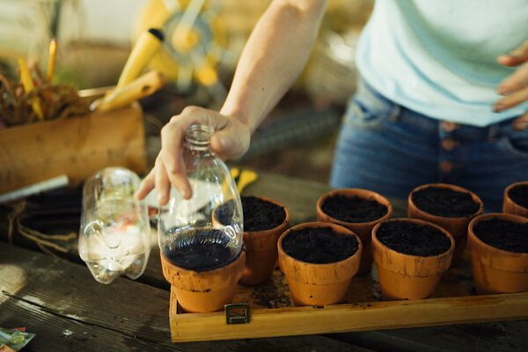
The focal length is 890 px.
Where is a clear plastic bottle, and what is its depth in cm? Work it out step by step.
Location: (201, 209)
Endpoints: (201, 269), (206, 127)
Size in pixels = √((206 - 201)² + (269 - 127)²) = 142 px
True size ≈ 16.1 cm
Distance = focal length · true size / size in pixels = 890 · 16.1 / 142 = 100.9 cm
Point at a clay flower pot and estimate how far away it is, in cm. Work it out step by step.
Location: (262, 249)
Endpoints: (251, 285), (275, 201)
Size in pixels = √((275 - 251)² + (285 - 201)²) = 87 px
True size ≈ 9.8 cm
Distance = focal length · true size / size in pixels = 890 · 9.8 / 87 = 100.3 cm
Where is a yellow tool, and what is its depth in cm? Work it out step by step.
Location: (129, 92)
Endpoints: (91, 109), (163, 77)
Size in pixels = √((163 - 91)² + (109 - 77)²) = 79 px
True size ≈ 11.3 cm
Distance = focal length · true size / size in pixels = 890 · 11.3 / 79 = 127.3 cm
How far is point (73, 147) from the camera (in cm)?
127.9
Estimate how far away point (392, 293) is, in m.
0.971
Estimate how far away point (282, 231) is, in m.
0.998
